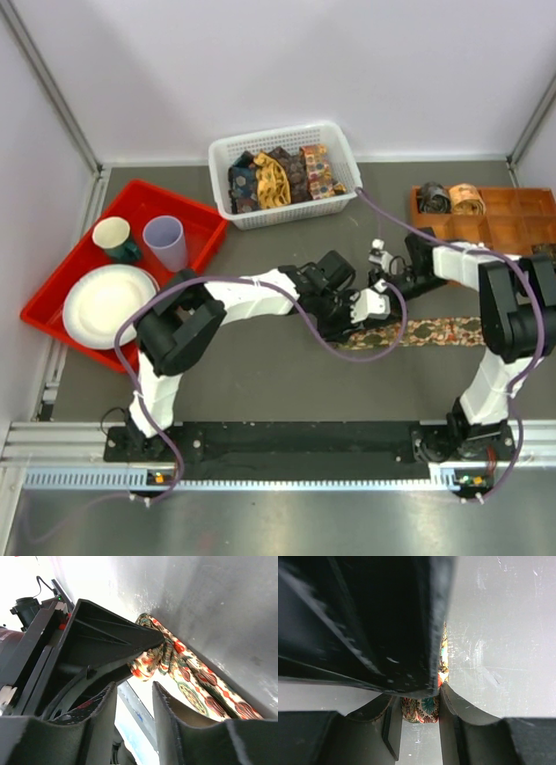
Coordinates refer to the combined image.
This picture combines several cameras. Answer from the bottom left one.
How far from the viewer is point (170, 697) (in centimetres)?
10.5

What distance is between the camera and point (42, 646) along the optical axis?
119 millimetres

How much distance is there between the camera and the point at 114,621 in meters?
0.150

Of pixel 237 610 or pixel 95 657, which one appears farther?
pixel 95 657

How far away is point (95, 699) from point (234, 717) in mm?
105

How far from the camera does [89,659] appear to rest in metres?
0.123

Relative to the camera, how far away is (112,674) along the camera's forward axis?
167 mm

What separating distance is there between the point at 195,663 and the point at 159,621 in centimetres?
5.4

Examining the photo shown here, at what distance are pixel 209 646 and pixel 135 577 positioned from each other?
99 mm

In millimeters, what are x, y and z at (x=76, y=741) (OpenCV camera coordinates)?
(-19, 24, 50)

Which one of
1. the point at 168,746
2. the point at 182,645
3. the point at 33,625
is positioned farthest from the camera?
the point at 182,645

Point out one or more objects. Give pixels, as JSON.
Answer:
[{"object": "tie", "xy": [195, 682]}]

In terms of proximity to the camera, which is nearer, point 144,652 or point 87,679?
point 87,679

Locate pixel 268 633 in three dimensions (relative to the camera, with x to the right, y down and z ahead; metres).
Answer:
(0.068, -0.015, 0.087)

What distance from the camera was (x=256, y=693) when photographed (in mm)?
109

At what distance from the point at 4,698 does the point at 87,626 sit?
7.1 cm

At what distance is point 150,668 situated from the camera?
15.9 centimetres

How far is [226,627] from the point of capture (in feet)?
0.349
